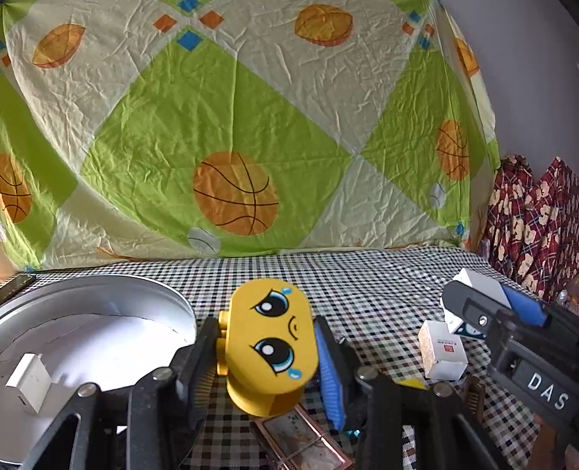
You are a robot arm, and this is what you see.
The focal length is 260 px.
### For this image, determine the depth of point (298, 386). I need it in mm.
85 millimetres.

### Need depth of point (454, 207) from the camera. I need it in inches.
The camera is 22.9 inches from point (454, 207).

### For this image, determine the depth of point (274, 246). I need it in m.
It's roughly 0.515 metres from the lens.

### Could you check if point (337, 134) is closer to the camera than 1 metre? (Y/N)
Y.

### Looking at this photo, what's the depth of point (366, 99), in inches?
It's roughly 18.6 inches from the lens.

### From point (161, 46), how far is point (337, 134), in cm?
Close to 37.7 centimetres.

